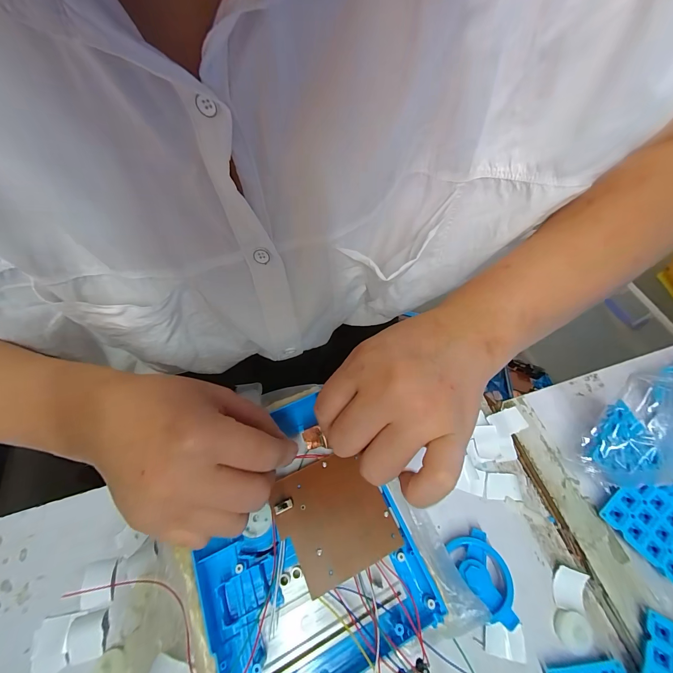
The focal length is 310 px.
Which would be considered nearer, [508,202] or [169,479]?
[169,479]

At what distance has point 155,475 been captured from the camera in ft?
0.51

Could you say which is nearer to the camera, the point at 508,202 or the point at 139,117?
the point at 139,117

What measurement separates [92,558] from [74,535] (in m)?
0.02

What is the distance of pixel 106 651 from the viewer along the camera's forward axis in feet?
0.67

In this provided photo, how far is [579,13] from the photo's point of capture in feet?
0.55

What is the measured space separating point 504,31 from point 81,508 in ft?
1.41

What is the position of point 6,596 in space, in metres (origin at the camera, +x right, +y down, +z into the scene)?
(-0.233, 0.184, 0.219)

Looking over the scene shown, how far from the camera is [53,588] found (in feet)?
0.73

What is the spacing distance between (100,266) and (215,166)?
9.9 centimetres

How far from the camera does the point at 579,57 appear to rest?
0.592 feet

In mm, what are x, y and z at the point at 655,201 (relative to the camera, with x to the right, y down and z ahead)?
(204, -86, 198)

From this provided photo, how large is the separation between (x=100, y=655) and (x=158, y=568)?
2.17 inches

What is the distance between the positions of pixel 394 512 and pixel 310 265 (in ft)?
0.60

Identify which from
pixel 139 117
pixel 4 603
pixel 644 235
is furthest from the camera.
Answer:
pixel 4 603

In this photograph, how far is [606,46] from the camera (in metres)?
0.17

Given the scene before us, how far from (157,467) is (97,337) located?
22.2 centimetres

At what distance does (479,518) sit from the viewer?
251 mm

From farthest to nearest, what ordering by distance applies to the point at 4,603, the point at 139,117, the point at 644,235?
the point at 4,603 → the point at 644,235 → the point at 139,117

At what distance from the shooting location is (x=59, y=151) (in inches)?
5.97

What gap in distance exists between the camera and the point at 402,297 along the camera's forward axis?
313 mm

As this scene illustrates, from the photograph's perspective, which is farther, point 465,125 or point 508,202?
point 508,202

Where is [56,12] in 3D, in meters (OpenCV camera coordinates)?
(-0.101, -0.117, 0.112)
